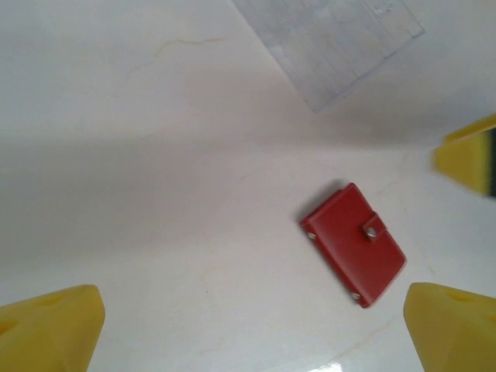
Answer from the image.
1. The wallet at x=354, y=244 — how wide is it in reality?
Looks like 106 millimeters.
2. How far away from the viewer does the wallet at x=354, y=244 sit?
The camera is 305 millimeters from the wallet at x=354, y=244.
